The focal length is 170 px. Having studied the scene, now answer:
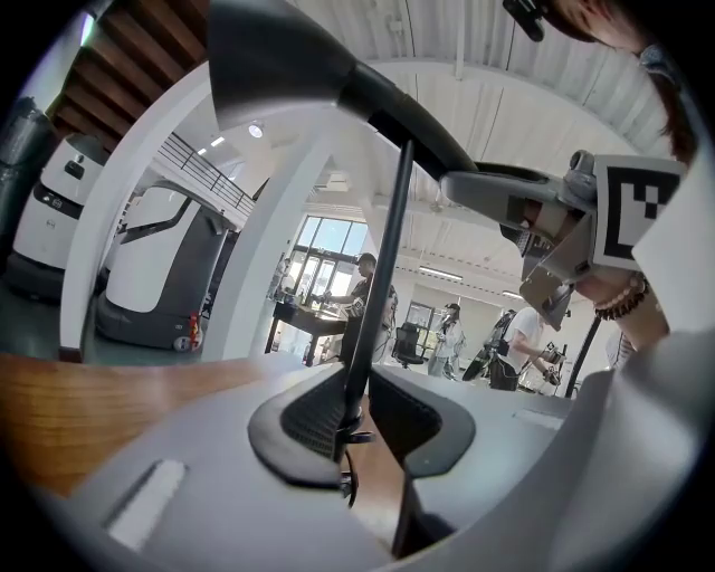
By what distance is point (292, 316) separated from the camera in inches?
53.98

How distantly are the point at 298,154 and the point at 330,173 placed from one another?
517.2cm

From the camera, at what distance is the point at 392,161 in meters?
1.909

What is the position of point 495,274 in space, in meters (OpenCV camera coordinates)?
(3.597, -0.244, 3.682)

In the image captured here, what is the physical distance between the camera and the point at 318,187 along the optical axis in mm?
6161

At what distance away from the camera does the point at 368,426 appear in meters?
0.388

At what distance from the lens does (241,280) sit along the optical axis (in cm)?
86.3

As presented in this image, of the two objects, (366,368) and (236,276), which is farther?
(236,276)

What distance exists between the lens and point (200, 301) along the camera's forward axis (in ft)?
3.197

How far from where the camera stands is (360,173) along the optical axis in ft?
6.711

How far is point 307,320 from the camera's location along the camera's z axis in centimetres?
133.6

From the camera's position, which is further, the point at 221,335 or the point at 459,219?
the point at 459,219

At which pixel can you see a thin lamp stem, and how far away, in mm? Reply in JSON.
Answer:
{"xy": [380, 279], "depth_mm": 109}

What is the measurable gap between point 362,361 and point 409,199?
114.64 inches

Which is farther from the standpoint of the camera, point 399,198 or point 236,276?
point 236,276

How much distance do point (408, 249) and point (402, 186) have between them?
4285 millimetres

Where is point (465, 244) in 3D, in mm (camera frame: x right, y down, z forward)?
(2239, -822, 3113)

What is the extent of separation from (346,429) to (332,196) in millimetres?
7218
